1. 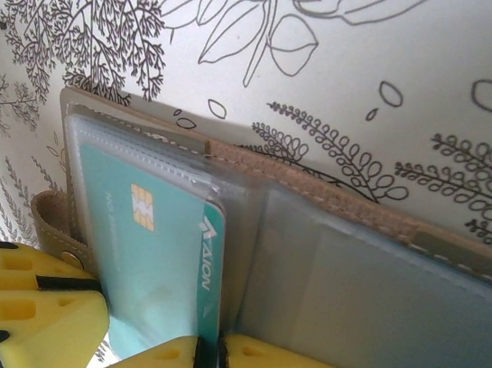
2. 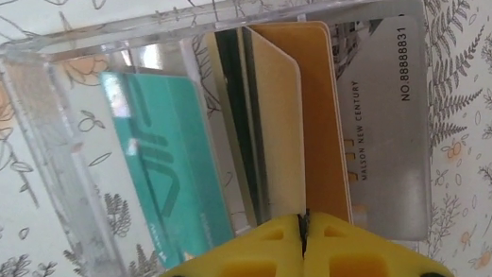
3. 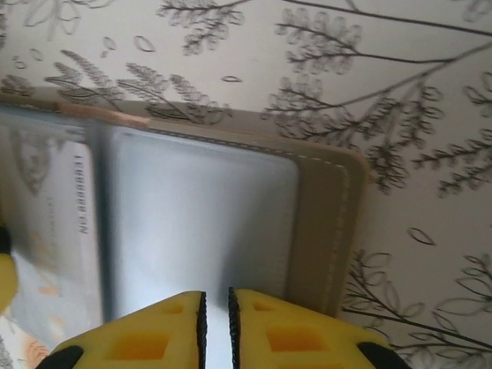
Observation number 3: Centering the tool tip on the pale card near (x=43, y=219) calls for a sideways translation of 7.0 centimetres to the left.
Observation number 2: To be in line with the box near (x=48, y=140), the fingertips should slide 9.0 centimetres to the left.
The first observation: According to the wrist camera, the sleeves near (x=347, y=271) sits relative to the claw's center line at 3.6 centimetres up.
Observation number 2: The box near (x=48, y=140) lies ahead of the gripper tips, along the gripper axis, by 4.2 centimetres.
